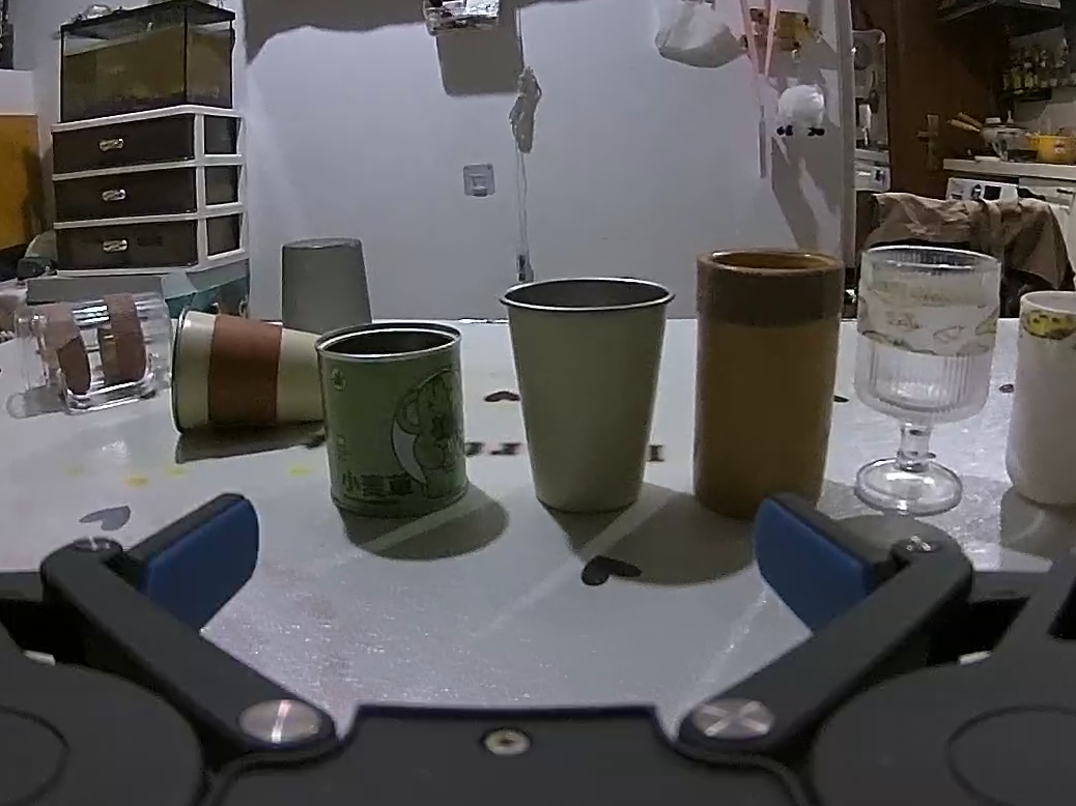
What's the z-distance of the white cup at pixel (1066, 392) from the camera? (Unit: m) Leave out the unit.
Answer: 0.296
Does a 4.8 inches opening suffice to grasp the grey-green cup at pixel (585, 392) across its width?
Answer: Yep
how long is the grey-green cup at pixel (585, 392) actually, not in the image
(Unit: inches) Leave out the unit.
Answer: 4.8
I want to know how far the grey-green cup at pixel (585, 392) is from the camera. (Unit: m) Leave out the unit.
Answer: 0.348
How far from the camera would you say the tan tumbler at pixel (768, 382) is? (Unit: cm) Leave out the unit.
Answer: 33.4
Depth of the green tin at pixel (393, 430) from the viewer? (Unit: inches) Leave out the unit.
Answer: 14.1
